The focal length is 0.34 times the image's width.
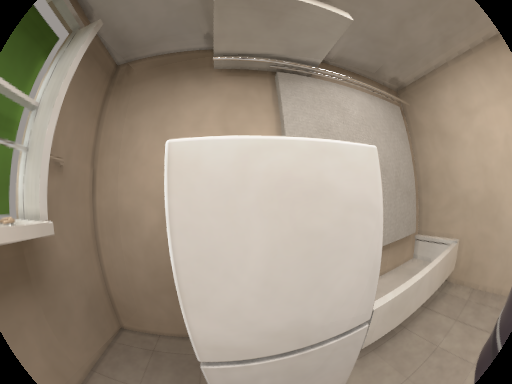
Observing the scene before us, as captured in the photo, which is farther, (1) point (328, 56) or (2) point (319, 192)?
(1) point (328, 56)

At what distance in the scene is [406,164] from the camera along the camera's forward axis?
138.7 cm

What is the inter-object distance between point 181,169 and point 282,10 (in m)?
1.084

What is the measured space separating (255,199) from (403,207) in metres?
1.769

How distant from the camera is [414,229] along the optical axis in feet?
4.520

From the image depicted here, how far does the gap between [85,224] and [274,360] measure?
4.635 feet

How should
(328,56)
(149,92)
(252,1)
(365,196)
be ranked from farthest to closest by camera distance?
(328,56) > (149,92) > (252,1) > (365,196)

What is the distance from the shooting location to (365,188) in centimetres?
48.3

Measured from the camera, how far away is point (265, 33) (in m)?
0.824

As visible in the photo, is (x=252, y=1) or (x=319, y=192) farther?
(x=252, y=1)

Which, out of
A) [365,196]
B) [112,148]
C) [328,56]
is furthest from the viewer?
[328,56]

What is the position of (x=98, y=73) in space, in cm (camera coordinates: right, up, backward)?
(-128.8, 96.9, -77.6)

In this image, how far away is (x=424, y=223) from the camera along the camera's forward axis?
142.4cm

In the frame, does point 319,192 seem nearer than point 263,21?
Yes

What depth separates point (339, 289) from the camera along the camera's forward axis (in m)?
0.450

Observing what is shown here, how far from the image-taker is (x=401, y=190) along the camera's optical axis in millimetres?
1344

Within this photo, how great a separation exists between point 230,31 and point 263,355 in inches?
63.98

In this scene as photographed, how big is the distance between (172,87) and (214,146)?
113.6 centimetres

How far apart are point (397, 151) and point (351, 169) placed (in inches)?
59.41

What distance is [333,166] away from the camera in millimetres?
463

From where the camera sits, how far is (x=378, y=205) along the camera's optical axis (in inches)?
19.34

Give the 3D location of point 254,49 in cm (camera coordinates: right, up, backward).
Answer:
(-1.1, 103.4, -98.1)

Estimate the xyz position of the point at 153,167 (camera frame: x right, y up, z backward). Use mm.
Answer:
(-703, 168, -1056)
